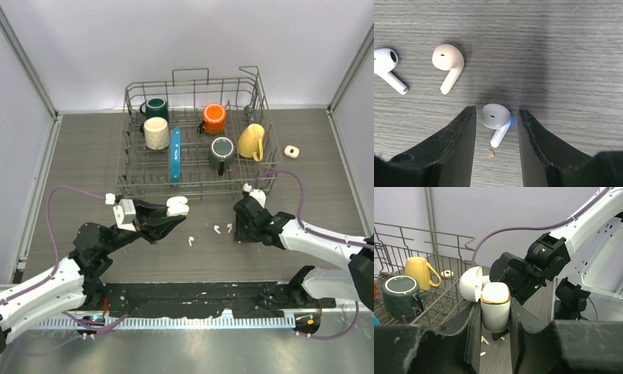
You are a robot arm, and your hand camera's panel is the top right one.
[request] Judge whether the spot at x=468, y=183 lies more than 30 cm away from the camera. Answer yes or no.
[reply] No.
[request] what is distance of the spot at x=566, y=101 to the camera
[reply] Approx. 14.1 cm.
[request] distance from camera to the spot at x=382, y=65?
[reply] Approx. 14.2 cm.
